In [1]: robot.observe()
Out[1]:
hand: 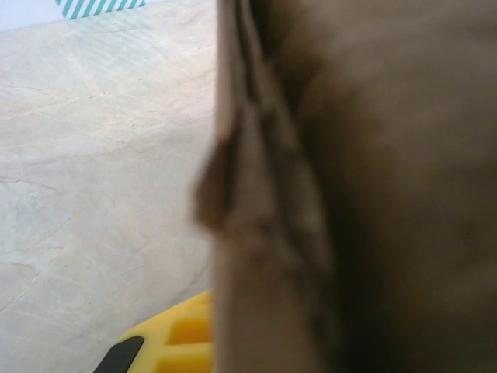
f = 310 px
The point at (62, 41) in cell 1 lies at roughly 0.305 m from the camera.
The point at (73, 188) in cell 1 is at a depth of 0.203 m.
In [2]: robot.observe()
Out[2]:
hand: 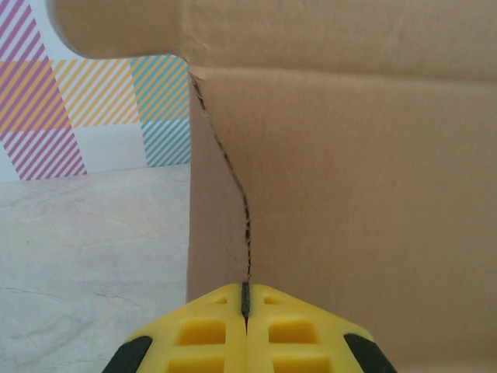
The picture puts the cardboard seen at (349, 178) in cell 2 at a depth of 0.141 m.
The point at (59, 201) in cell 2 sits 0.404 m from the camera.
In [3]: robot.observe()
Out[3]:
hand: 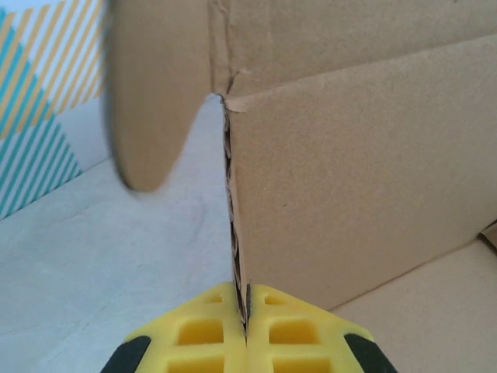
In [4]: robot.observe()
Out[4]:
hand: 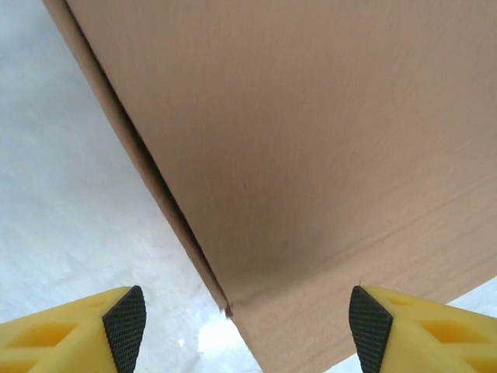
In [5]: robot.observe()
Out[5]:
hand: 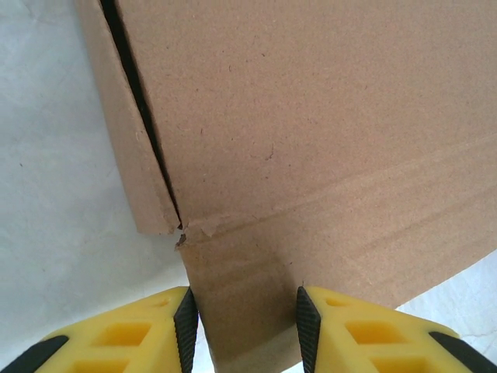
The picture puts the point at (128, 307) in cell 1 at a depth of 0.160 m.
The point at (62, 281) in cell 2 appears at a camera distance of 0.316 m.
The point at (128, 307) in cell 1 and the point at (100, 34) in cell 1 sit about 0.282 m from each other.
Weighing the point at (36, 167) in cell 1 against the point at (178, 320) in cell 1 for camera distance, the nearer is the point at (178, 320) in cell 1.
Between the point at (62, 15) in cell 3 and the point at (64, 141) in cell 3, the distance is 0.114 m.
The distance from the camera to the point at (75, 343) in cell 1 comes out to 0.150 m.
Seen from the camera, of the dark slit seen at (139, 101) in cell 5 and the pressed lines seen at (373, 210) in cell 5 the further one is the pressed lines.
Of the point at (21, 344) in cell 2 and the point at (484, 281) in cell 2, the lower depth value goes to the point at (484, 281) in cell 2.
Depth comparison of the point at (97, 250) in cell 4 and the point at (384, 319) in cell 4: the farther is the point at (97, 250) in cell 4.
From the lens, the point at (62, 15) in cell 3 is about 0.238 m away.
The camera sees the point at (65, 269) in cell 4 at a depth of 0.160 m.
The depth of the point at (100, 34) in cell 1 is 0.312 m.
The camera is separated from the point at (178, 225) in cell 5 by 0.077 m.
